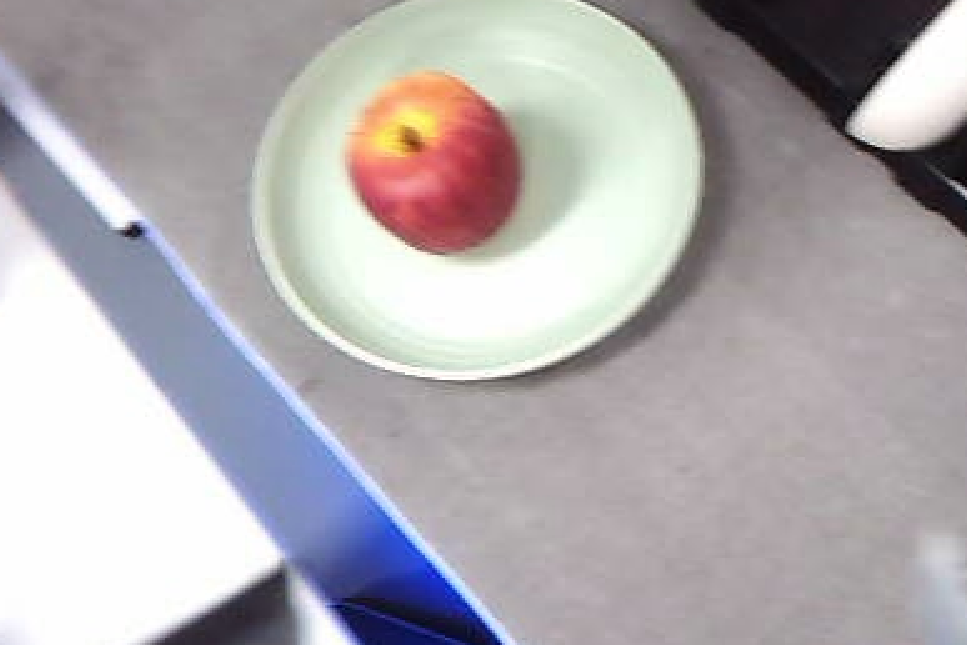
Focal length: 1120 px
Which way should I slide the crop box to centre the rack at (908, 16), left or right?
right
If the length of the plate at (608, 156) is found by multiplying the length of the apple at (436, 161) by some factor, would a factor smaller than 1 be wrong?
yes
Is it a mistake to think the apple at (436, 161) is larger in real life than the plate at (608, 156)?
yes
